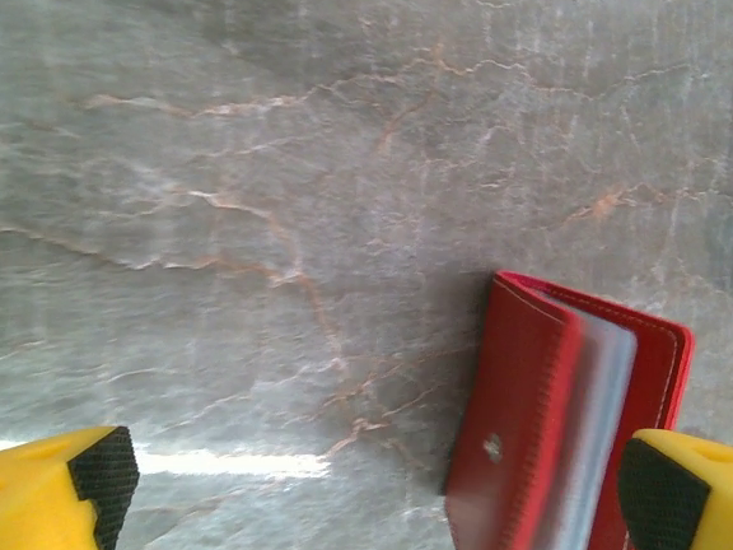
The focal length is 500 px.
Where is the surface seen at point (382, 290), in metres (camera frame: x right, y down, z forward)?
(0.006, 0.006, 0.181)

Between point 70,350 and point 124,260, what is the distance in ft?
0.092

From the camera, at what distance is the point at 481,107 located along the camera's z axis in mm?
185

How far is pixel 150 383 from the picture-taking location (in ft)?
0.483

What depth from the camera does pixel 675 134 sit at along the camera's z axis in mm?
250

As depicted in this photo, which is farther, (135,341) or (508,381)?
(508,381)

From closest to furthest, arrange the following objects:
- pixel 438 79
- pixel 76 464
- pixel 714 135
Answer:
pixel 76 464
pixel 438 79
pixel 714 135

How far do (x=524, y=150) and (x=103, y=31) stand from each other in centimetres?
15.1

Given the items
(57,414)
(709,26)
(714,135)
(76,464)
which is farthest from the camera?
(714,135)

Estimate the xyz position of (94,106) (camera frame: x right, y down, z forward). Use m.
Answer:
(-0.069, -0.043, 0.125)

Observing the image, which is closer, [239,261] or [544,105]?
[239,261]

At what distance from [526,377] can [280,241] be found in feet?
0.302

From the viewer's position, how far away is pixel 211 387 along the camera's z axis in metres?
0.157

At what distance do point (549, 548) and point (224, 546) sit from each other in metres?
0.106

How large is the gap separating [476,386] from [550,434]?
58mm

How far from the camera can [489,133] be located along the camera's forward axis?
0.190 metres

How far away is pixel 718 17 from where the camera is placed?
0.810 ft

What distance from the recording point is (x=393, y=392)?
0.636 feet

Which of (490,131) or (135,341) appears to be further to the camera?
(490,131)

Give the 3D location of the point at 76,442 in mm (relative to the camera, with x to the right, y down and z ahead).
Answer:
(-48, 28, 83)

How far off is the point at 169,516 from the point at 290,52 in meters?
0.148

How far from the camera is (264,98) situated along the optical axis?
14.6 centimetres

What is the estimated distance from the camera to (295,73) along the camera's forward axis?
0.148m
